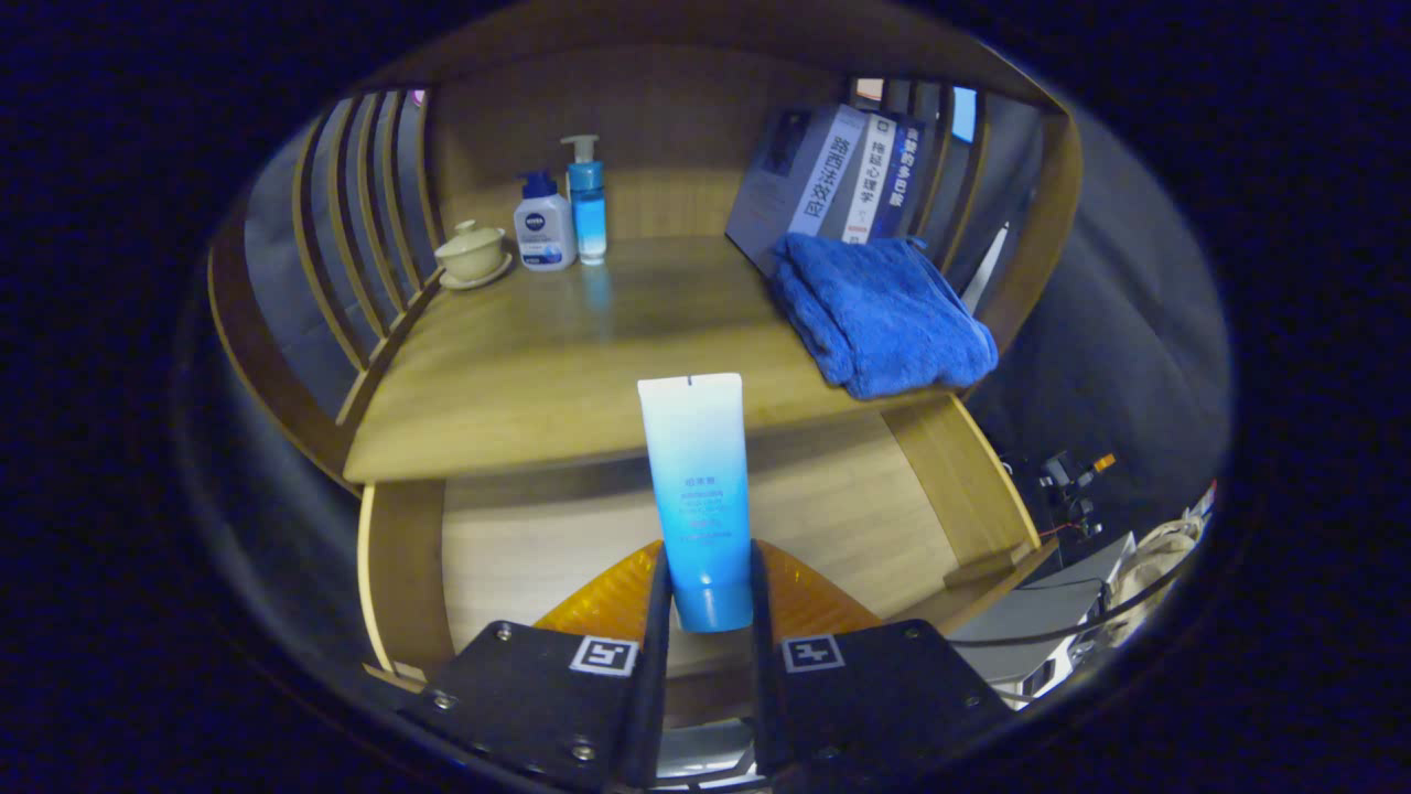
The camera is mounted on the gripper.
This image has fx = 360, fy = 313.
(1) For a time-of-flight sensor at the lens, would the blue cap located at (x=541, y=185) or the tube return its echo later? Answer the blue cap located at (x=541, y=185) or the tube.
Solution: the blue cap
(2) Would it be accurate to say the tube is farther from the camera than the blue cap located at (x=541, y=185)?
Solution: no
